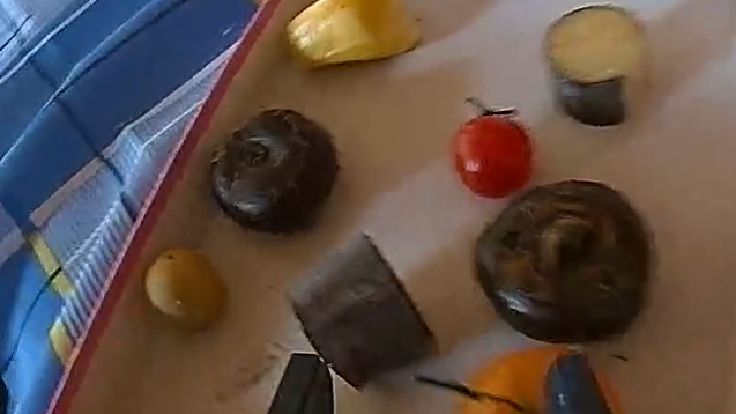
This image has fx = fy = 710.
right or left: where does the red cherry tomato at x=493, y=155 have to go to get to the small tan round fruit at x=185, y=286?
left
The direction from the small tan round fruit at x=185, y=286 to the red cherry tomato at x=493, y=155 in the image: down or up?
up
Would the small tan round fruit at x=185, y=286 be too wide to fit between fingers spread 60 mm apart?
No.
Based on the image, is the red cherry tomato at x=493, y=155 less than 10 mm across?
No.
